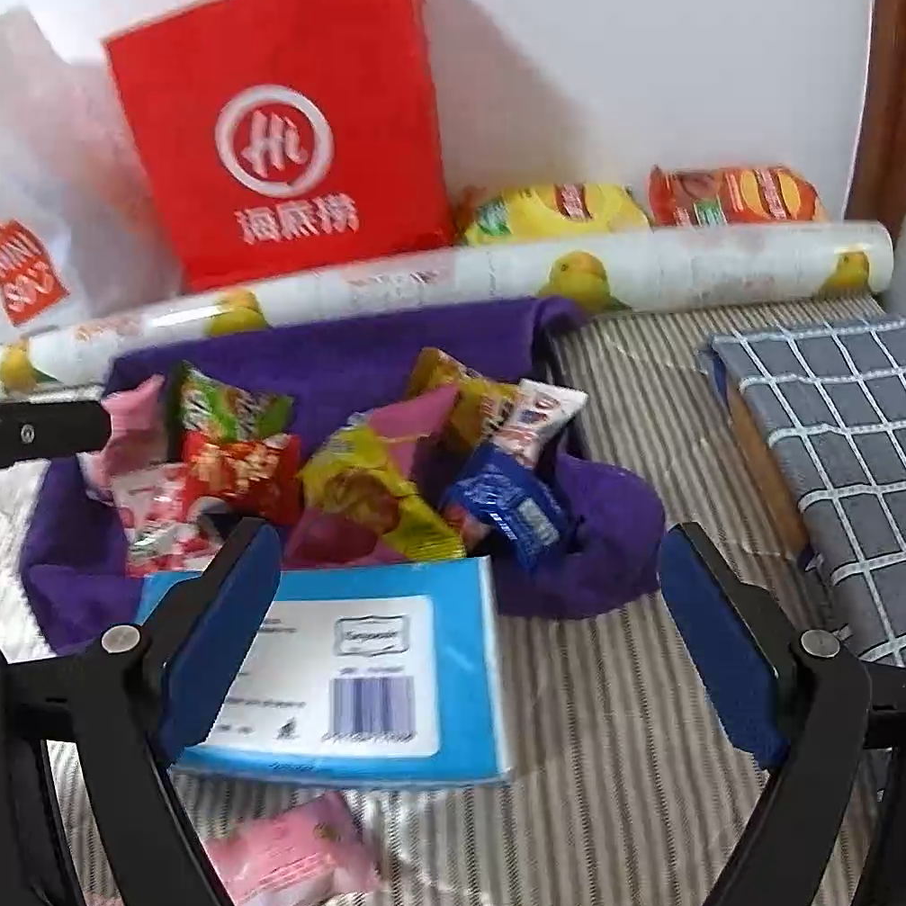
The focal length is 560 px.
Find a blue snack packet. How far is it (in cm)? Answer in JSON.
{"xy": [497, 490], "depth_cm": 23.3}
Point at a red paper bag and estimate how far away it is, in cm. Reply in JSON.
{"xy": [277, 104], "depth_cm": 33.2}
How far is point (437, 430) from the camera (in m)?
0.271
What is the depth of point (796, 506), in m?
0.254
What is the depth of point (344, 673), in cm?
17.9
